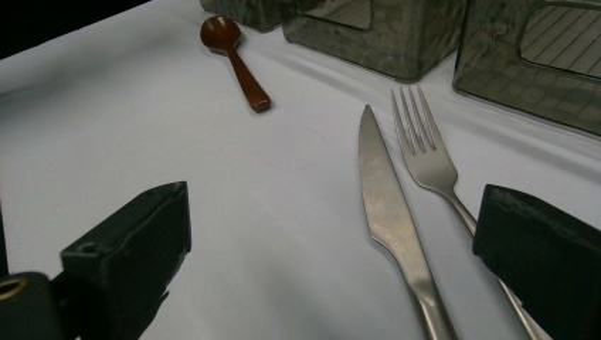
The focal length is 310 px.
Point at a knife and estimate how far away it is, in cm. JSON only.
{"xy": [393, 230], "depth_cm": 14.5}
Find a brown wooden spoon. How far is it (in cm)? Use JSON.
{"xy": [220, 30], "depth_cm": 30.5}
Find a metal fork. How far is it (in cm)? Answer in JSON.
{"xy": [431, 166], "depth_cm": 17.1}
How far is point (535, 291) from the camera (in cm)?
6.7
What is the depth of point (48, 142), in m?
0.26
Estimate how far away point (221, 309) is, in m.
0.13
